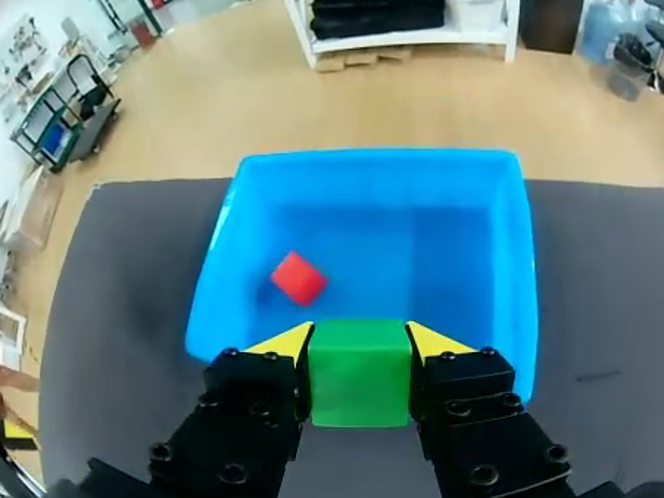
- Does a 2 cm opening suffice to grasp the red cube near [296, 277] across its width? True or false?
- false
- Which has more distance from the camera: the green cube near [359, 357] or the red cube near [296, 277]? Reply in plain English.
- Of the red cube near [296, 277] and the green cube near [359, 357], the camera is farther from the red cube.
